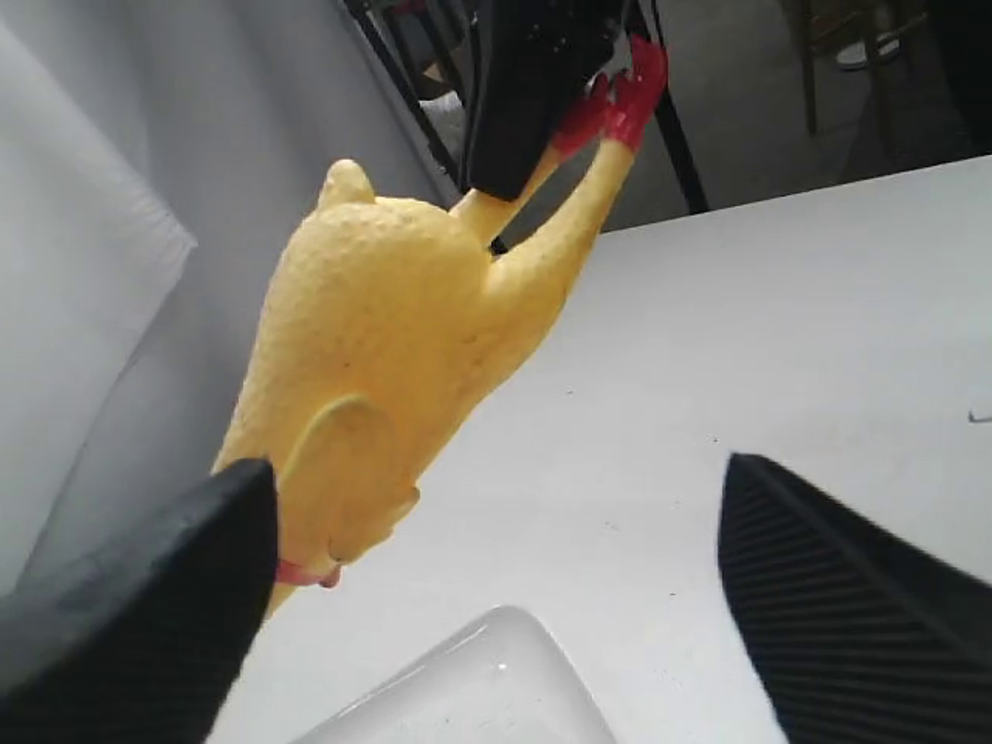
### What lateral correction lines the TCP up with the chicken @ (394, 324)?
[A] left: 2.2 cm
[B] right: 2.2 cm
A

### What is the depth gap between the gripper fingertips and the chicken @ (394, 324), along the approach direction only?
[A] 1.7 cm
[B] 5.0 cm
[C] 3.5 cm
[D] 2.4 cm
B

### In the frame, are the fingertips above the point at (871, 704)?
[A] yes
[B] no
A

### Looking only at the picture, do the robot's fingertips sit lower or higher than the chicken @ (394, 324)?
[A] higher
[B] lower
B

